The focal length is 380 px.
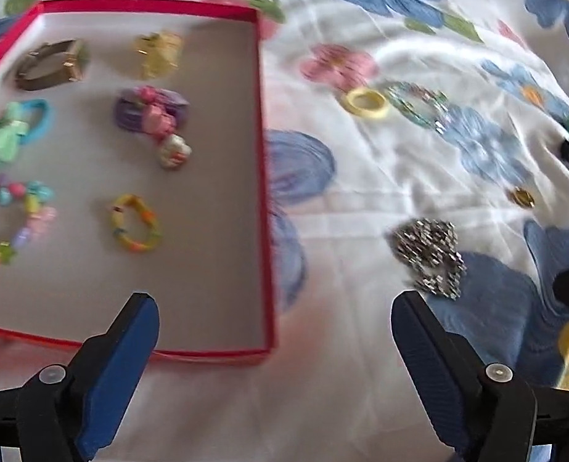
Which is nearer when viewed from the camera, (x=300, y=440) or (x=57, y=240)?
(x=300, y=440)

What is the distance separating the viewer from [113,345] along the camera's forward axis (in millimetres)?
81

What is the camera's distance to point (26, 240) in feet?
0.55

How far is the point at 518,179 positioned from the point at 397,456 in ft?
0.89

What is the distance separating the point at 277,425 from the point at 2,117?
24.1cm

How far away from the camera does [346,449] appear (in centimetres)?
14.8

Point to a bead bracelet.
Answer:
(1, 228)

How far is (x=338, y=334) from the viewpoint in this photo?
0.18 meters

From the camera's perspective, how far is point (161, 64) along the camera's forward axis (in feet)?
0.81

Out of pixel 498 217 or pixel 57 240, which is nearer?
pixel 57 240

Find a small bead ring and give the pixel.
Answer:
(135, 222)

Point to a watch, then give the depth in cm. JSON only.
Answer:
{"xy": [50, 64], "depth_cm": 23.4}

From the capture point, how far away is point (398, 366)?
17.6 cm

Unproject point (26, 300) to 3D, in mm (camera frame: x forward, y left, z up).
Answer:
(155, 127, -37)

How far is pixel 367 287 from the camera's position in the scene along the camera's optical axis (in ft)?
0.67

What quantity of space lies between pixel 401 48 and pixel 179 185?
0.32m

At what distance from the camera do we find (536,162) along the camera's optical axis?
33.3cm

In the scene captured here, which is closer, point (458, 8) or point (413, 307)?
point (413, 307)

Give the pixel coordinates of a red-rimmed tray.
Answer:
[256,170]

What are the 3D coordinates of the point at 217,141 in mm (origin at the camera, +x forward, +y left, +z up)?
(232, 42, 56)

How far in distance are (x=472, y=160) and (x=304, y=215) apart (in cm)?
18.2
